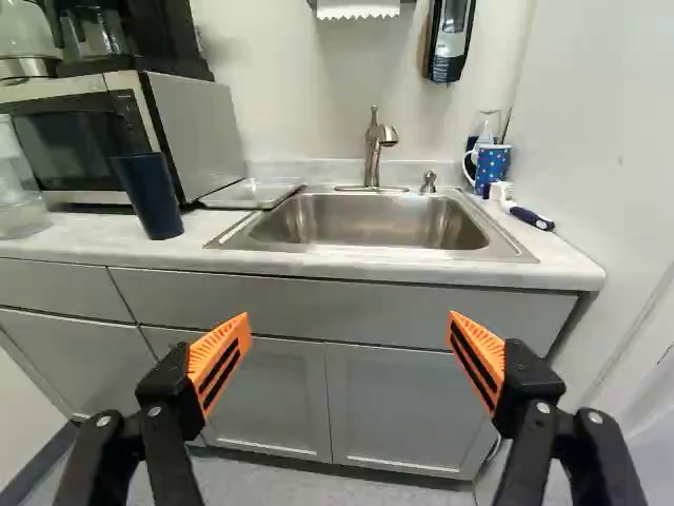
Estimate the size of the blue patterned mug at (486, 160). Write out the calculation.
Physical size: about 11.5 cm
Edge pixels: (476, 148), (502, 179)
Size in pixels = sqrt((502 - 476)^2 + (179 - 148)^2) = 40 px
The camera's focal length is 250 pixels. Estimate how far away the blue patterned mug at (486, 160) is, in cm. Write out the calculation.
Distance = focal length * physical size / size in pixels = 250 * 11.5 / 40 = 71.9 cm
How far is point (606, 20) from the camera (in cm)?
38.6
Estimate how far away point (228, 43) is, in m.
0.77
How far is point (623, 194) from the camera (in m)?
0.35
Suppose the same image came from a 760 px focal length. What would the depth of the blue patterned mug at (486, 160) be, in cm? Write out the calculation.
Distance = focal length * physical size / size in pixels = 760 * 11.5 / 40 = 218.5 cm
